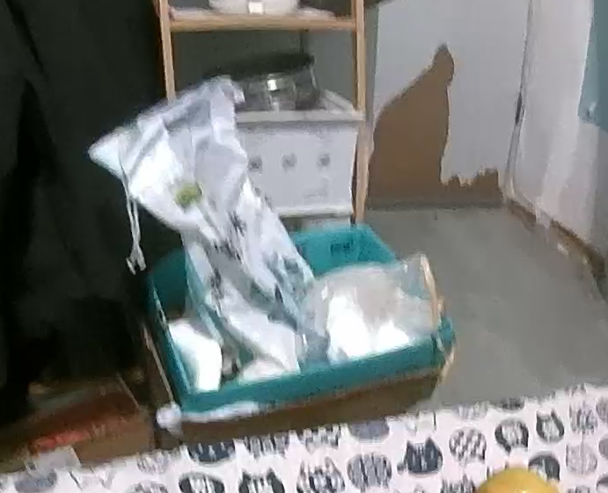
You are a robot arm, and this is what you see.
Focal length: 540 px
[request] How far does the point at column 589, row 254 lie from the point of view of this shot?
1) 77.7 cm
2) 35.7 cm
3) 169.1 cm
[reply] 3
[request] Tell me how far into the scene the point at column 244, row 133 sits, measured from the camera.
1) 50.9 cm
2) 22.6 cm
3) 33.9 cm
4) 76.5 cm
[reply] 4
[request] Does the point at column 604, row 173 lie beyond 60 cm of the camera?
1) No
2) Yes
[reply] 2
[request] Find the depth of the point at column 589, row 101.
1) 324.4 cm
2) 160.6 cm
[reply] 2
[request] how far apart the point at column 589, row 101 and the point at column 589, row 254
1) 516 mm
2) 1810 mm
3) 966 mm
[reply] 1
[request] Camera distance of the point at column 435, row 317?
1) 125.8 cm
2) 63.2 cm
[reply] 2
